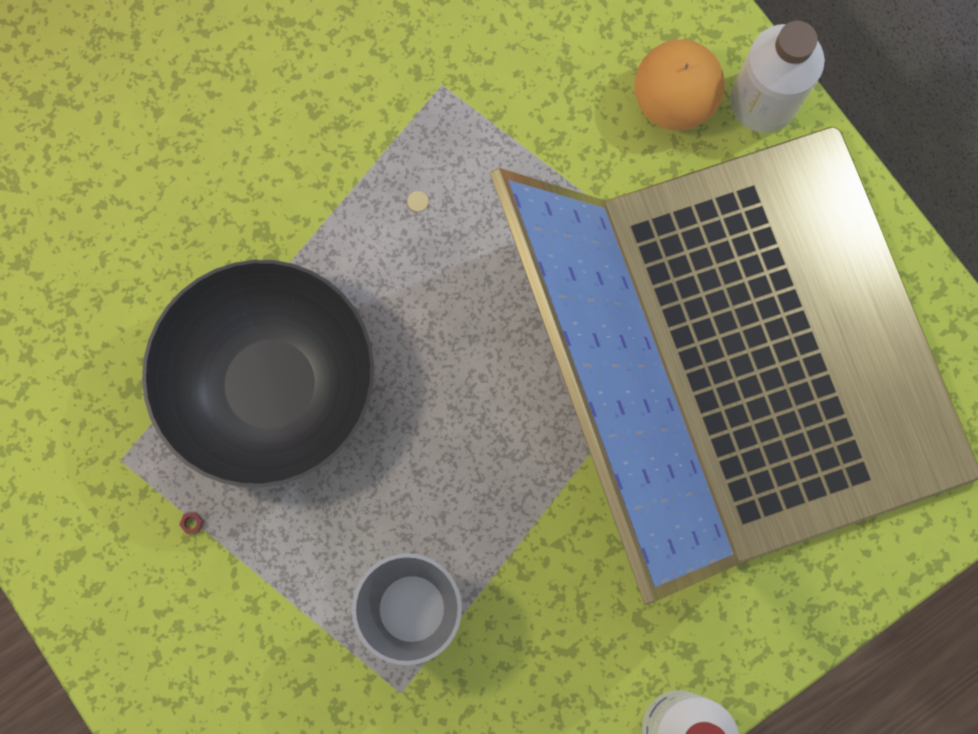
the spot at pixel (x=145, y=37) distance from viewpoint: 1129 millimeters
sensor-to-laptop at (x=737, y=356) distance: 1065 millimeters
sensor-to-nut at (x=184, y=523) distance: 1045 millimeters
range the nut at (x=184, y=523) to the spot at pixel (x=146, y=587): 60 millimeters
depth of the cup at (x=407, y=609): 1035 millimeters
